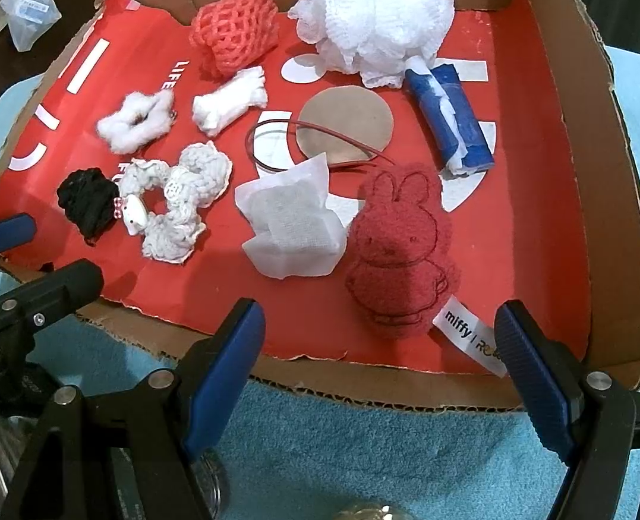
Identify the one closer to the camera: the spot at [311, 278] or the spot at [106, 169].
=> The spot at [311, 278], it seems.
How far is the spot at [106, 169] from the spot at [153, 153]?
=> Looks like 4.7 cm.
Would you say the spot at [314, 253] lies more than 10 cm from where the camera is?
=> yes
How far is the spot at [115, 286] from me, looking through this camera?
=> About 18.2 cm.
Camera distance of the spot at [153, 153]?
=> I'd say 22.6 cm.
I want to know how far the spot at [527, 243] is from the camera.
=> It's about 14.5 cm away.
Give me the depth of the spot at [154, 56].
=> 26.8 cm.
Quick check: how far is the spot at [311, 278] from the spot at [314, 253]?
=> Best guess: 1.5 cm.
